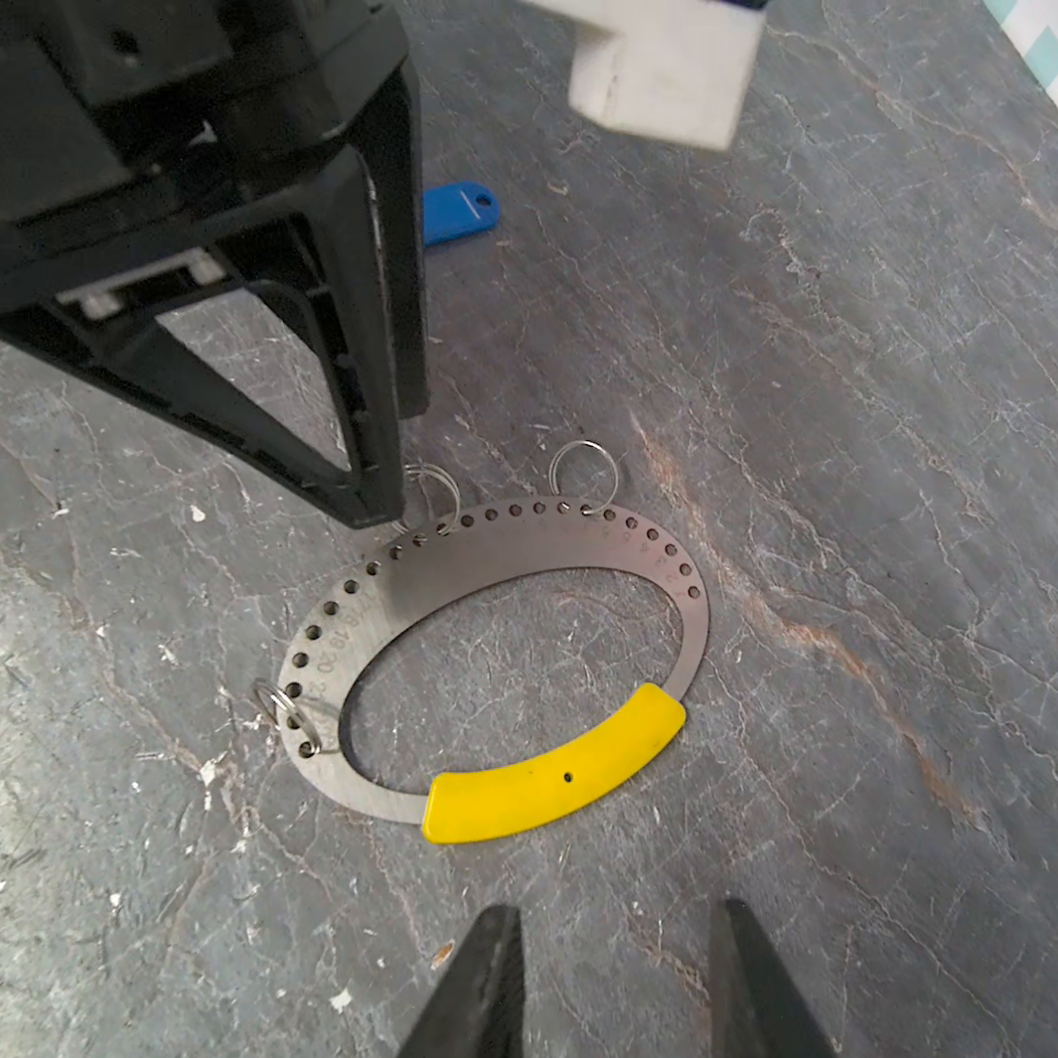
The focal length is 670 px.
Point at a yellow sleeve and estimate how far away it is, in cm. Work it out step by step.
Pixel: (554, 783)
Opposite edges: (424, 830), (685, 715)
Size in the image = sqrt((685 - 424)^2 + (830 - 715)^2) = 285 px
Actual size ≈ 8.1 cm
Distance = focal length * actual size / size in the image = 670 * 8.1 / 285 = 19.0 cm
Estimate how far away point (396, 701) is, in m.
0.193
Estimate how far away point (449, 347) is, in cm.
24.1
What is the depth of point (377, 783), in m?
0.185
